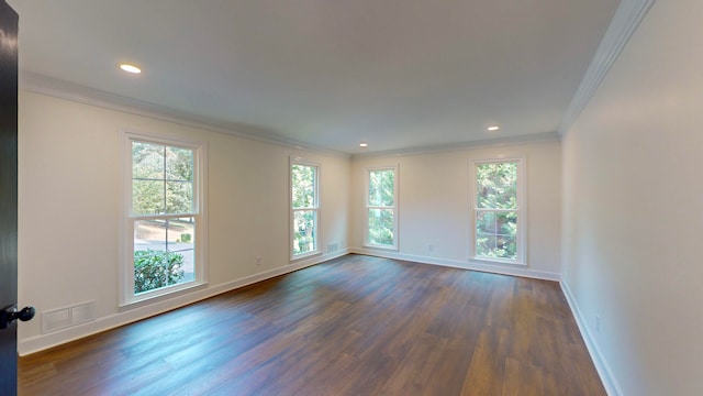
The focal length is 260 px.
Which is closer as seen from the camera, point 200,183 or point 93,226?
point 93,226

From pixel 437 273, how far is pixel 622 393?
310 cm

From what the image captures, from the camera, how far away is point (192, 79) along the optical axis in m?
2.32

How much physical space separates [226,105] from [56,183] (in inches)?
66.0

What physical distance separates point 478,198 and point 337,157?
3.04 metres

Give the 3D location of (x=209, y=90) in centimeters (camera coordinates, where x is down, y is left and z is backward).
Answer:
(-104, 138, -255)

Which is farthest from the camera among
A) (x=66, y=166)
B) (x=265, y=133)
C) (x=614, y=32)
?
(x=265, y=133)

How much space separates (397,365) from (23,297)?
3.21m

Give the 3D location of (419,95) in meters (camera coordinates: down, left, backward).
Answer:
(-1.04, -0.68, -2.66)

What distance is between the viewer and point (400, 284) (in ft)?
13.6

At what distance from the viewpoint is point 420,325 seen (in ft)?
9.30

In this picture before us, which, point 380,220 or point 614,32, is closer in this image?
point 614,32

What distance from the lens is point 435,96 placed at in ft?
8.80

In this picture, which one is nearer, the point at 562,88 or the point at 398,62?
the point at 398,62

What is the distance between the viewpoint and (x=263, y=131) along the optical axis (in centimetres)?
416

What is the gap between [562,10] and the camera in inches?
57.2

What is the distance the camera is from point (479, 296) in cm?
362

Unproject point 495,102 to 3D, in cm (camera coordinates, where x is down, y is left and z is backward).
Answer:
(-104, -158, -287)

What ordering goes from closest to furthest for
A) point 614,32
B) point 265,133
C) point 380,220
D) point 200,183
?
point 614,32
point 200,183
point 265,133
point 380,220

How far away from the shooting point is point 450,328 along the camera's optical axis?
2756mm

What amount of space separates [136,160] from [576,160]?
4.94 metres

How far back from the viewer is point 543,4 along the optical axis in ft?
4.64

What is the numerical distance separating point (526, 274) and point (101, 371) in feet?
18.0
